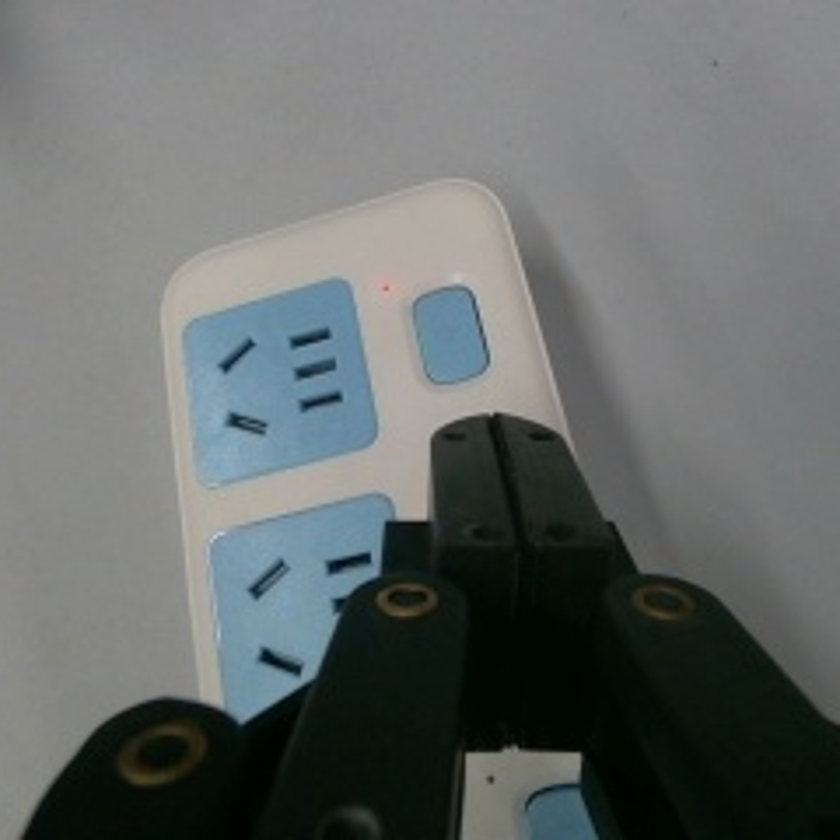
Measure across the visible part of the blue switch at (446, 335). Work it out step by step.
Actual span ≈ 1.2 cm
Edges: (417, 343), (481, 327)
Span in the image = sqrt((481 - 417)^2 + (343 - 327)^2) = 66 px
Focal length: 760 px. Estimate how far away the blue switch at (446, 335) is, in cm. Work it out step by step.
Depth = focal length * actual span / span in the image = 760 * 1.2 / 66 = 13.8 cm
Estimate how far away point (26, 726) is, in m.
0.162
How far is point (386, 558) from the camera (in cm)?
8.6
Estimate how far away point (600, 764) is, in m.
0.070
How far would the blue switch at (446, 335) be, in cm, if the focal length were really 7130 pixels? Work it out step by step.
Depth = focal length * actual span / span in the image = 7130 * 1.2 / 66 = 129.6 cm
